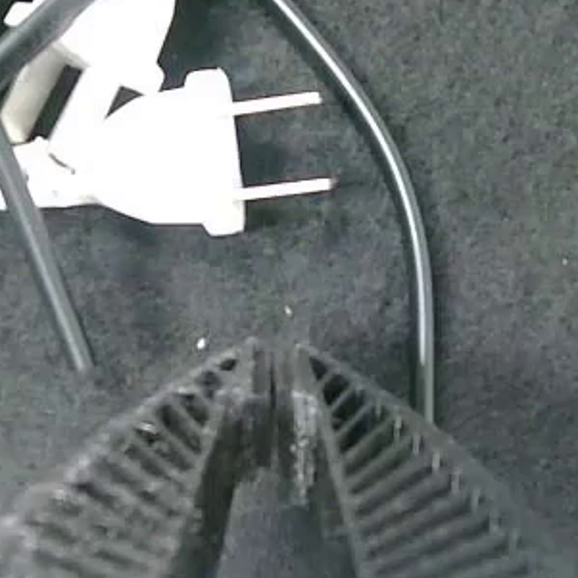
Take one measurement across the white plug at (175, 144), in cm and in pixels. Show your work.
True size ≈ 2.2 cm
Edge pixels: (154, 94), (213, 235)
Apparent size = sqrt((213 - 154)^2 + (235 - 94)^2) = 153 px
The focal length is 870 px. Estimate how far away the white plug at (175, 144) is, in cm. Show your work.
Depth = focal length * true size / apparent size = 870 * 2.2 / 153 = 12.5 cm
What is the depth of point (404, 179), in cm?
13.4
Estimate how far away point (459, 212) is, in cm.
13.6
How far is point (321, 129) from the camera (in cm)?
13.7
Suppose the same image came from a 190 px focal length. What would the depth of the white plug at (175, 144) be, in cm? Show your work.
Depth = focal length * true size / apparent size = 190 * 2.2 / 153 = 2.7 cm
